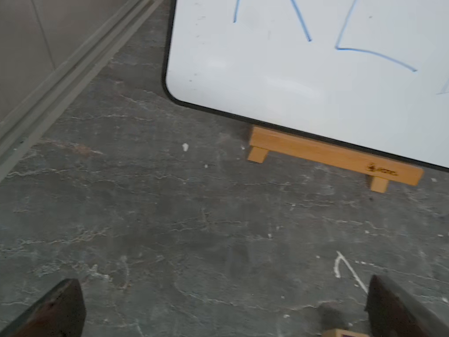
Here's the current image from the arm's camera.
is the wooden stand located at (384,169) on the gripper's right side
yes
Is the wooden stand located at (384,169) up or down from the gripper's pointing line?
You'd move down.
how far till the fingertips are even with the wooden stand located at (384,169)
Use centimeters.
Around 20.4 centimetres to go.
